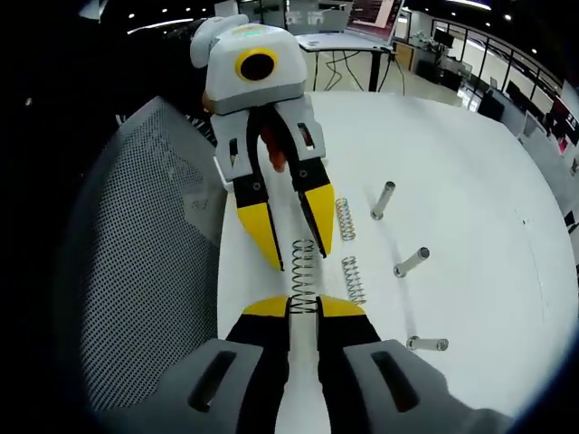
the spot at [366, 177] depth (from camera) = 26.9 centimetres
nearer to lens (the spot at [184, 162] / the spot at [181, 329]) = the spot at [181, 329]
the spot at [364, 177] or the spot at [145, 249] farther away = the spot at [364, 177]
